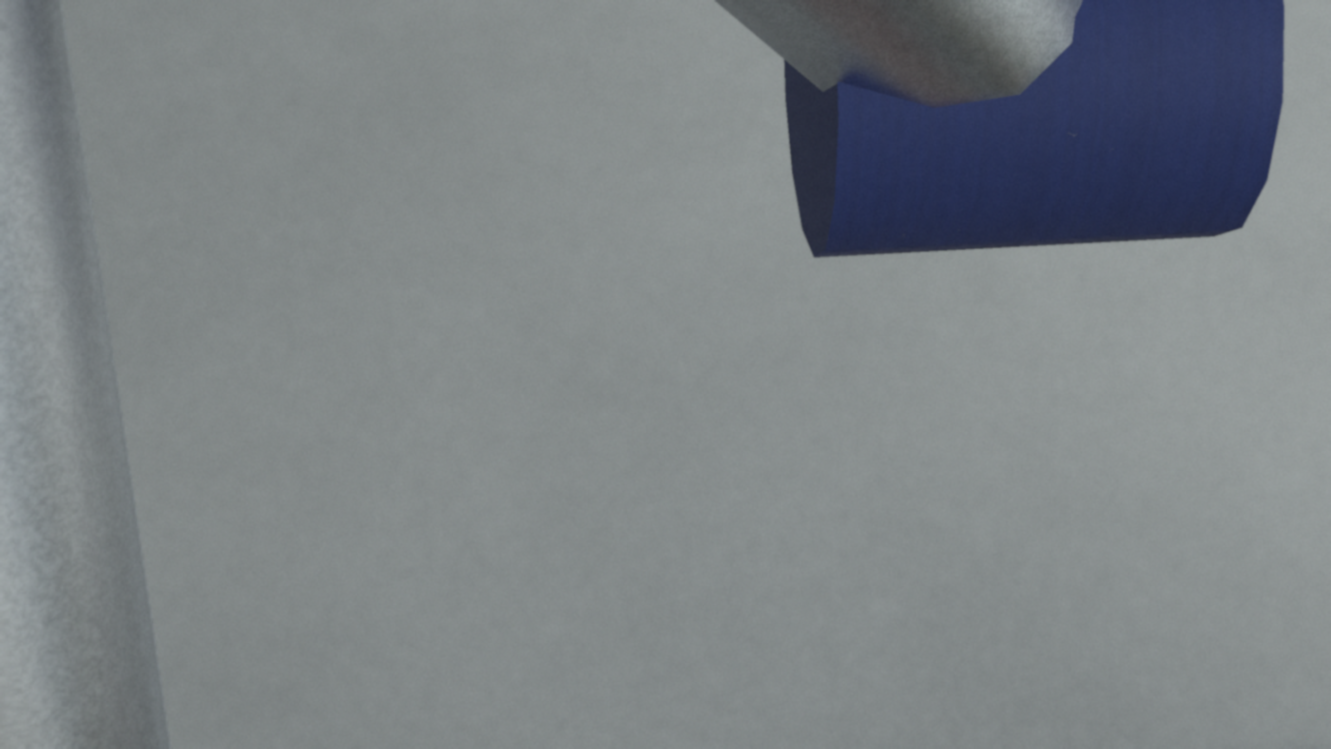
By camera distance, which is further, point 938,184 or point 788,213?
point 788,213

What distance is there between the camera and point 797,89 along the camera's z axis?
333mm

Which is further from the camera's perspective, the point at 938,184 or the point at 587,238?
the point at 587,238

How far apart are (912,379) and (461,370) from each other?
0.405ft

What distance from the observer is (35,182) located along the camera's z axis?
193 millimetres

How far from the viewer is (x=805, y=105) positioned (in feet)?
1.06

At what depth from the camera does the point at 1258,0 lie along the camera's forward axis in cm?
29.3

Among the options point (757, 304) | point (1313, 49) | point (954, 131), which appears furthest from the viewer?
point (1313, 49)

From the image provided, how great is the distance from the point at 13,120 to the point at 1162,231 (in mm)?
185

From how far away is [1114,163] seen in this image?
300 mm

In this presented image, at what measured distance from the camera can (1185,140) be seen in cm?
29.8

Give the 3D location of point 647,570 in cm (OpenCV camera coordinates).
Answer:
(-0.4, 5.0, 52.0)

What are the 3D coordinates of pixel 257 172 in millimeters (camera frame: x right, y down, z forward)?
(-122, -60, 614)

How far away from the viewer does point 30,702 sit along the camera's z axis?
206 mm

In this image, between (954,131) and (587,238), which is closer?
(954,131)

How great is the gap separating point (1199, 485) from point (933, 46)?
0.949ft

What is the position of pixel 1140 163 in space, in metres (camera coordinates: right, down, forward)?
(0.069, -0.031, 0.300)

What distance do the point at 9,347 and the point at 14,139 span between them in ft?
0.07

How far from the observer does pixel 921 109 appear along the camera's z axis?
0.29 metres

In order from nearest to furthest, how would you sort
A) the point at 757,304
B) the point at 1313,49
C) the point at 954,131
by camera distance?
1. the point at 954,131
2. the point at 757,304
3. the point at 1313,49

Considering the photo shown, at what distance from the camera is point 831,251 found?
0.32 m

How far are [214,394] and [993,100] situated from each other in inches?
12.48
